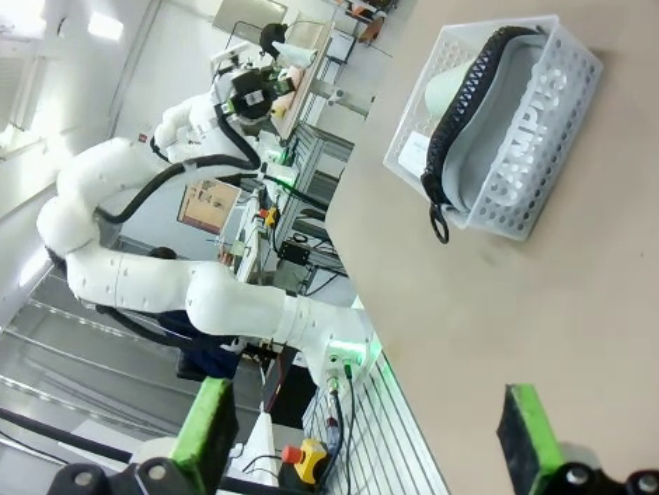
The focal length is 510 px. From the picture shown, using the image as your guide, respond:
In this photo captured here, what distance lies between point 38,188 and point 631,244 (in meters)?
4.041

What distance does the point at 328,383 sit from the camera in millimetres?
1012

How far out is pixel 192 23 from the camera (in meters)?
4.804

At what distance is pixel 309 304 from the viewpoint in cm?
102.3

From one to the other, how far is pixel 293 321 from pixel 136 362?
324.0cm

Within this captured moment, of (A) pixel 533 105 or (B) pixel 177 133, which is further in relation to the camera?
(B) pixel 177 133

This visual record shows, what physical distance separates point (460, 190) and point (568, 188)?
0.327ft

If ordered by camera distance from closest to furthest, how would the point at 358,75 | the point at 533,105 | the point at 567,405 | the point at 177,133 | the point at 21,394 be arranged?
the point at 567,405, the point at 533,105, the point at 177,133, the point at 21,394, the point at 358,75

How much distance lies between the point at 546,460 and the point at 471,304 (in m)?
0.421

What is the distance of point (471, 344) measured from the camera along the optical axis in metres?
0.484

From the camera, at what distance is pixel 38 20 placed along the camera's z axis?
2517 millimetres

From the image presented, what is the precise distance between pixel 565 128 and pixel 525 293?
0.156 m

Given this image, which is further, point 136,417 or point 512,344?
point 136,417

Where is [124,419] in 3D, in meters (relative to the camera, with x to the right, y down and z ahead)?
(-1.482, 1.248, 3.313)

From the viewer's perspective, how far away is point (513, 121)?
406 millimetres

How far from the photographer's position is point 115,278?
2.829ft

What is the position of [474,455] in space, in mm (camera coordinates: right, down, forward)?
(130, 188, 420)

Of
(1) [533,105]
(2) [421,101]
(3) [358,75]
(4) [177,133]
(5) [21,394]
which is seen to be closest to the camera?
(1) [533,105]

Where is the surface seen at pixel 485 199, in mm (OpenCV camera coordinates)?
(137, -41, 428)

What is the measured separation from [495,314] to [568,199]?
12.9 centimetres

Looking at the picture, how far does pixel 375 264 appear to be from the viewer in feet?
2.589

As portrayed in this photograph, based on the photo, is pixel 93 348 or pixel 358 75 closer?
pixel 93 348

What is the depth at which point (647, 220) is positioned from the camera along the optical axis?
1.042 feet
